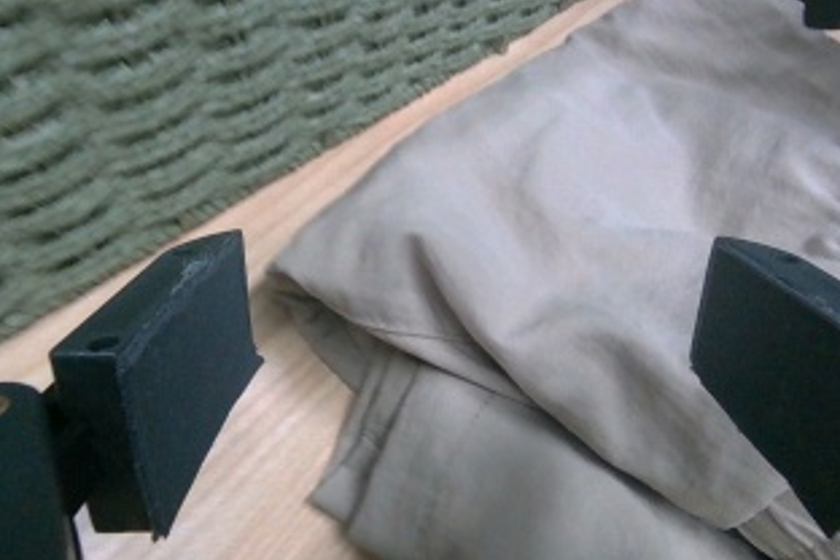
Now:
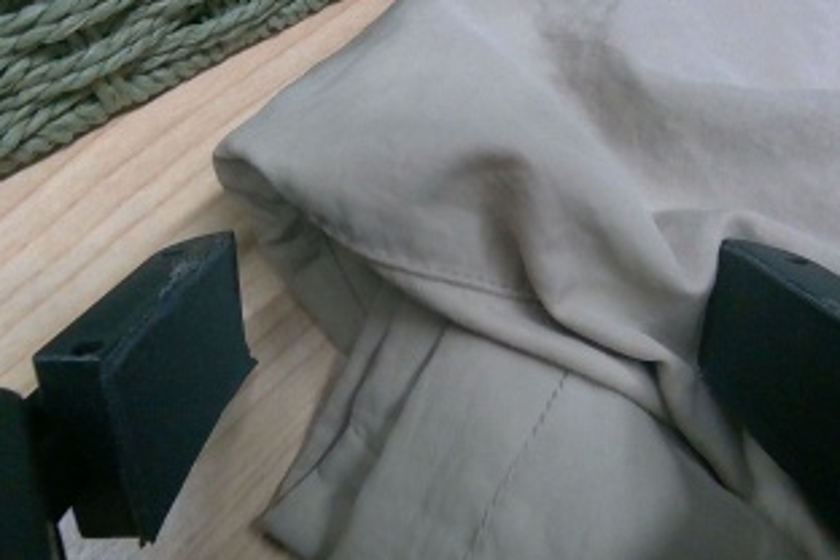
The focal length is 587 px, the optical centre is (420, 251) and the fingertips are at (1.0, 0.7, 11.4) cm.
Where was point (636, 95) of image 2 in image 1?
[540, 221]
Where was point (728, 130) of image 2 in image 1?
[598, 244]
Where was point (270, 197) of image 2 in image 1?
[302, 295]
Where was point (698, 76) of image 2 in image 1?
[581, 210]
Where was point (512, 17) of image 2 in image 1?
[458, 172]
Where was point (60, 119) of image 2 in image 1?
[154, 237]
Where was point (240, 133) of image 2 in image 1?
[281, 257]
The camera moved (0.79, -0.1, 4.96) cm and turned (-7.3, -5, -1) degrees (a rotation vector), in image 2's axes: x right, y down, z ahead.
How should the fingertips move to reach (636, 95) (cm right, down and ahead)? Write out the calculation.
Match in image 1: (540, 221)
Lens distortion: small
Without the rotation = (540, 221) rotated by (7.3, 5, 1) degrees = (598, 146)
Parallax in y = 146 − 95 = 51 px
Pixels from centre = 146 − 251 = -105 px
Depth = (focal length × move down − pixels from centre × move ahead) ÷ parallax = (587 × (-0.1) − (-105) × 4.96) ÷ 51 = (-58.7 − (-520.8)) ÷ 51 = 462.1 ÷ 51 = 9.1 cm
Right of the camera = (x − centre x) × depth ÷ focal length = (636 − 420) × 9.1 ÷ 587 = 3.3 cm
Down from the camera = (y − centre y) × depth ÷ focal length = (95 − 251) × 9.1 ÷ 587 = -2.4 cm
Offset = (right, down, depth) − fingertips = (3.3, -2.4, 9.1) − (1.0, 0.7, 11.4) = (2.3, -3.1, -2.3) cm
Between the fingers? no
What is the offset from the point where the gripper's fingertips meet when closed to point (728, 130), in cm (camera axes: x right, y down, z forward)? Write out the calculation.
Match in image 1: (598, 244)
Lens distortion: small
Without the rotation = (598, 244) rotated by (7.3, 5, 1) degrees = (658, 171)
Parallax in x = 658 − 728 = -70 px
Pixels from centre = 658 − 420 = 238 px
Depth = (focal length × move right − pixels from centre × move ahead) ÷ parallax = (587 × 0.79 − 238 × 4.96) ÷ (-70) = (463.73 − 1180.48) ÷ (-70) = -716.75 ÷ (-70) = 10.2 cm
Right of the camera = (x − centre x) × depth ÷ focal length = (728 − 420) × 10.2 ÷ 587 = 5.4 cm
Down from the camera = (y − centre y) × depth ÷ focal length = (130 − 251) × 10.2 ÷ 587 = -2.1 cm
Offset = (right, down, depth) − fingertips = (5.4, -2.1, 10.2) − (1.0, 0.7, 11.4) = (4.4, -2.8, -1.2) cm
Between the fingers? no
